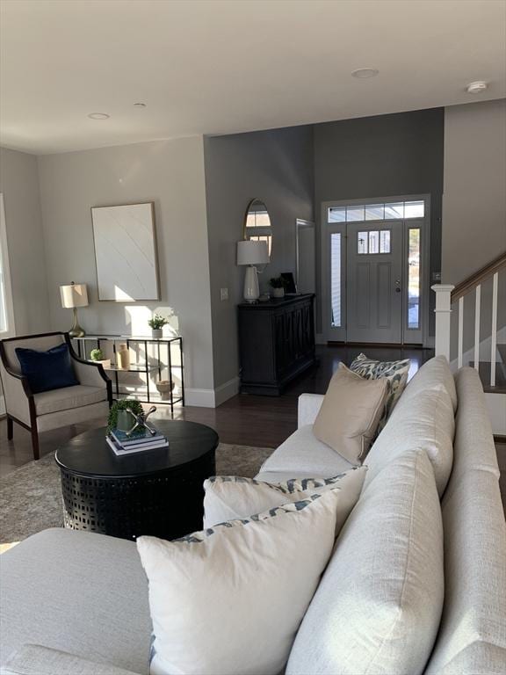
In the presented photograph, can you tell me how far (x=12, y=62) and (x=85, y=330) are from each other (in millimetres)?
3129

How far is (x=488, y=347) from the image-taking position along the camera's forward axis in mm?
4871

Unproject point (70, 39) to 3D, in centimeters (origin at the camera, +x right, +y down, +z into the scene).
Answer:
(-94, -154, 276)

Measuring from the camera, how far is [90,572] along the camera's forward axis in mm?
1670

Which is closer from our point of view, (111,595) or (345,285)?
(111,595)

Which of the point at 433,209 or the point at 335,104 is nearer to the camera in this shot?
the point at 335,104

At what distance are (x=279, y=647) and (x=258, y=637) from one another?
0.06 m

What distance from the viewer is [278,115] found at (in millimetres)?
4293

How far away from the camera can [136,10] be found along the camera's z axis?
247 centimetres

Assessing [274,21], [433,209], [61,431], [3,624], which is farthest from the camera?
[433,209]

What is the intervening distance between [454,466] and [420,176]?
726cm

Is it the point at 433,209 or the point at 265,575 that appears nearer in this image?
the point at 265,575

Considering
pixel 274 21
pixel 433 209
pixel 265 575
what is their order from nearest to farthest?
pixel 265 575 → pixel 274 21 → pixel 433 209

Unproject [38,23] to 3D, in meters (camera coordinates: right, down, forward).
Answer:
(-1.03, -1.51, 2.57)

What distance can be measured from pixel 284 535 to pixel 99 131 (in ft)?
14.7

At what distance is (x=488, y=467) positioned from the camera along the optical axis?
1.40 m

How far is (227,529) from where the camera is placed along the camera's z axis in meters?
1.11

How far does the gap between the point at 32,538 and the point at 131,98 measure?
3023 millimetres

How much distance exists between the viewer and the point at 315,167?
28.0 ft

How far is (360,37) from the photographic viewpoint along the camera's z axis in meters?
2.82

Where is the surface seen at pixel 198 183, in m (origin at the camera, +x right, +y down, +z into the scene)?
(-0.51, -1.45, 5.01)

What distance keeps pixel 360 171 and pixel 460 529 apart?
7.85m

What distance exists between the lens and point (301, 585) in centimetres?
106
